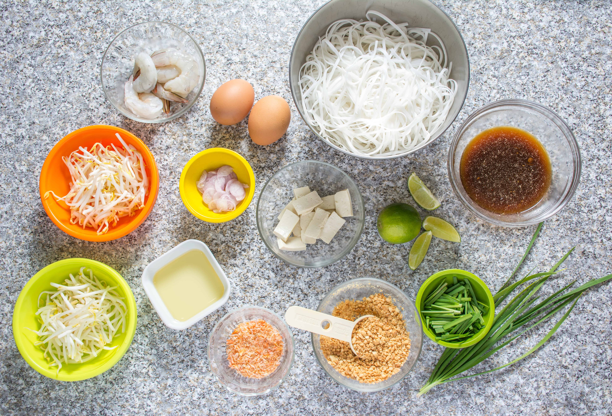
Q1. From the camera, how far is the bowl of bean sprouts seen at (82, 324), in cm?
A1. About 46.7 centimetres

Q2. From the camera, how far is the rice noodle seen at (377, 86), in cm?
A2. About 46.3 centimetres

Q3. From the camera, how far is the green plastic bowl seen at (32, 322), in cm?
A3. About 48.4 centimetres

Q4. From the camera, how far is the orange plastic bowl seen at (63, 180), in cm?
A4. About 48.7 centimetres

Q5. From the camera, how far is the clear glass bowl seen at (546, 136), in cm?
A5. About 49.9 centimetres

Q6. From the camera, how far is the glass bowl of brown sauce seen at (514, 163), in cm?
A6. About 48.4 centimetres

